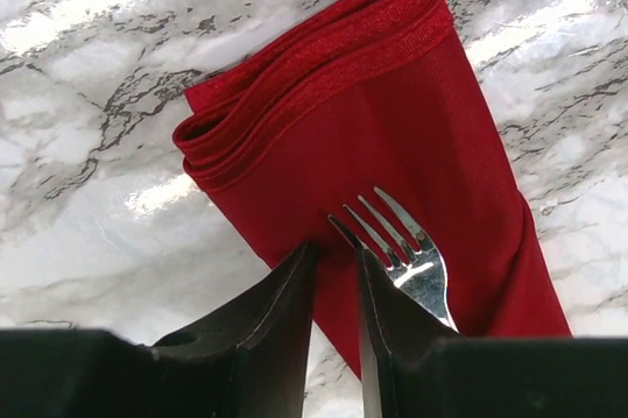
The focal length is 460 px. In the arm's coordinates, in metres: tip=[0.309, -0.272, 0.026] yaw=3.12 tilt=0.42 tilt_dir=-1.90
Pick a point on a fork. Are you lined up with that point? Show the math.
Fork: at (421, 277)
Going straight down, the gripper lands at: (327, 253)
Error right in the picture: about 0.032 m
Error up in the picture: about -0.010 m
Picture right, in the arm's axes = (cos(yaw), sin(yaw)) = (cos(3.12), sin(3.12)) = (-1.000, 0.022)
Picture up, in the arm's axes = (-sin(yaw), cos(yaw)) = (-0.022, -1.000)
Move = error right * picture right + error up * picture up = 0.032 * (-1.000, 0.022) + (-0.010) * (-0.022, -1.000) = (-0.032, 0.011) m
Goal = tip + move = (0.309, -0.272) + (-0.032, 0.011) = (0.277, -0.261) m
Distance to move = sqrt((-0.032)^2 + 0.011^2) = 0.034 m
Lined up (within 0.02 m)? 0.034 >= 0.02, so no
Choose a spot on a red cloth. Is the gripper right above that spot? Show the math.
Red cloth: at (364, 98)
Going straight down, the gripper lands at: (327, 253)
Error right in the picture: about 0.012 m
Error up in the picture: about 0.052 m
Picture right, in the arm's axes = (cos(yaw), sin(yaw)) = (cos(3.12), sin(3.12)) = (-1.000, 0.022)
Picture up, in the arm's axes = (-sin(yaw), cos(yaw)) = (-0.022, -1.000)
Move = error right * picture right + error up * picture up = 0.012 * (-1.000, 0.022) + 0.052 * (-0.022, -1.000) = (-0.013, -0.052) m
Goal = tip + move = (0.309, -0.272) + (-0.013, -0.052) = (0.296, -0.324) m
Distance to move = sqrt((-0.013)^2 + (-0.052)^2) = 0.054 m
Lined up (within 0.02 m)? 0.054 >= 0.02, so no
